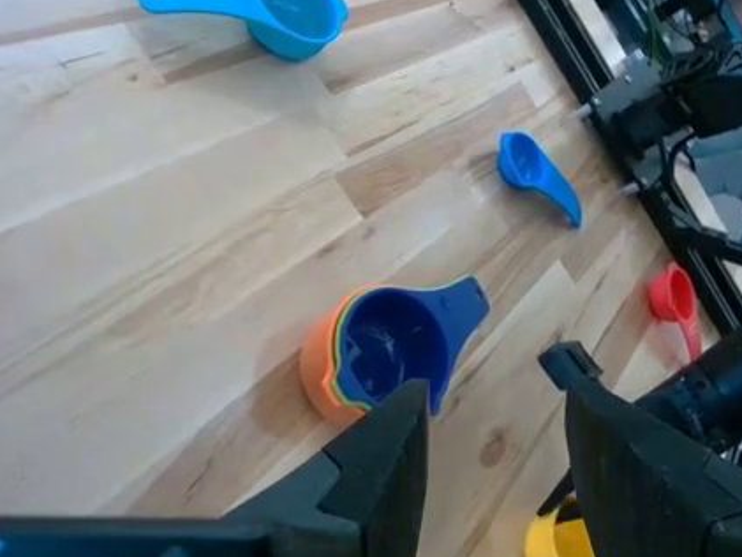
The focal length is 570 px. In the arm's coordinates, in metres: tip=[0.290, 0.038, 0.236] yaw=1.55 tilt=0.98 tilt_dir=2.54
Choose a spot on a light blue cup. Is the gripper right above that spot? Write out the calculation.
Light blue cup: pixel (295, 14)
Where the gripper would land: (163, 503)
Offset right in the picture ≈ 0.017 m
Offset up in the picture ≈ 0.335 m
Picture right, in the arm's axes = (cos(yaw), sin(yaw)) = (cos(1.55), sin(1.55)) = (0.021, 1.000)
Picture up, in the arm's axes = (-sin(yaw), cos(yaw)) = (-1.000, 0.021)
Move = offset right · picture right + offset up · picture up = 0.017 · (0.021, 1.000) + 0.335 · (-1.000, 0.021) = (-0.335, 0.024) m
Target = tip + move = (0.290, 0.038) + (-0.335, 0.024) = (-0.045, 0.062) m
Distance to move = √((-0.335)² + 0.024²) = 0.336 m
Lined up (within 0.02 m)? 0.336 ≥ 0.02, so no
